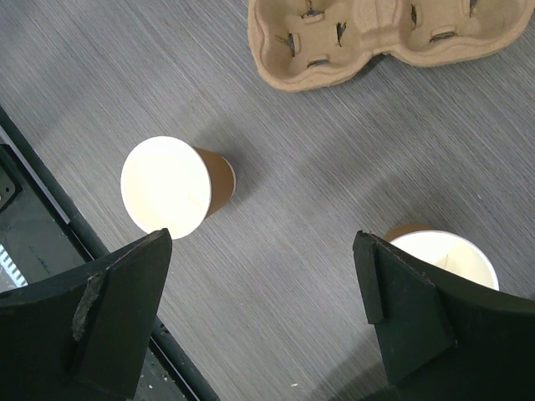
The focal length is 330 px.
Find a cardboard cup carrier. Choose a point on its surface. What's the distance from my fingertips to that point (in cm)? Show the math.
Where the fingertips would meet: pixel (262, 239), depth ≈ 14.9 cm
Cardboard cup carrier: pixel (376, 42), depth ≈ 26.3 cm
Ahead = object depth − fingertip depth = 26.3 − 14.9 = 11.4 cm
Right of the fingertips ≈ 9.0 cm
Down from the fingertips ≈ -14.6 cm
Straight-line distance = √(ahead² + right² + down²) = √(11.4² + 9.0² + (-14.6)²) = 20.6 cm
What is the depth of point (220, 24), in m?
0.340
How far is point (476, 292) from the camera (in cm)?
7.9
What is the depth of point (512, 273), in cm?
29.8
